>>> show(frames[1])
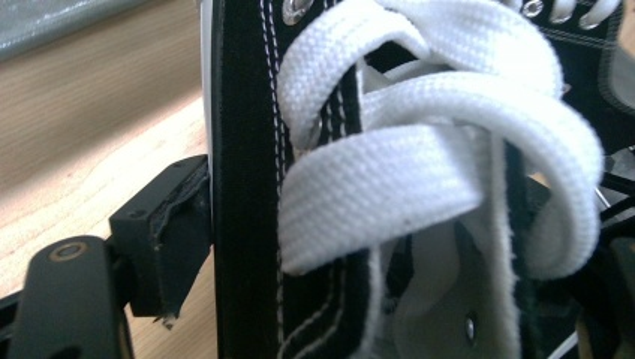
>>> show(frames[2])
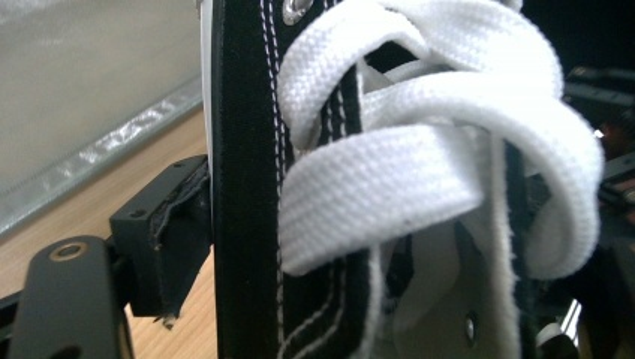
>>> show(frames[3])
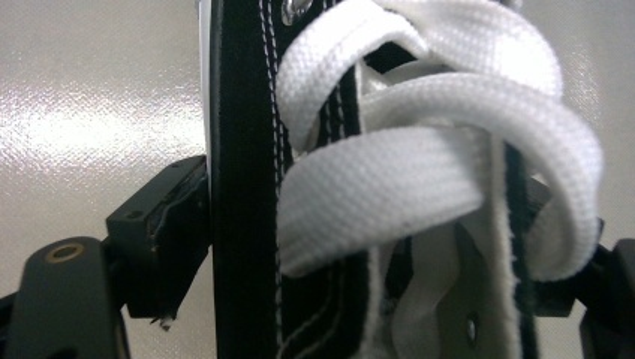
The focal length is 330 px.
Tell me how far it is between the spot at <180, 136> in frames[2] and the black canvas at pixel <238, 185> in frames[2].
Roughly 21.6 cm
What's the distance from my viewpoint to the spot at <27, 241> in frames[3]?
Roughly 27.5 cm
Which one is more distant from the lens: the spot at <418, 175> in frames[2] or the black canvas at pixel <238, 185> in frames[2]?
The black canvas at pixel <238, 185> in frames[2]
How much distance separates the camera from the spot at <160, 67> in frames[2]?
Roughly 28.6 cm
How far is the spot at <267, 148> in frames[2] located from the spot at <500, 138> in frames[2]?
Roughly 4.9 cm
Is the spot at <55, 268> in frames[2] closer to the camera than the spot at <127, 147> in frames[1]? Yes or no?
Yes
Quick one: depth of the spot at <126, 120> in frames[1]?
Roughly 17.0 cm
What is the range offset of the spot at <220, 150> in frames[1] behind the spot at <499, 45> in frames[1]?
Roughly 2.7 cm
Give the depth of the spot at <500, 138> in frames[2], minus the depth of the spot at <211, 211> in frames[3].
-3.4 cm
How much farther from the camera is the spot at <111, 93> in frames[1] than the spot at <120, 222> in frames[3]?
10.1 cm
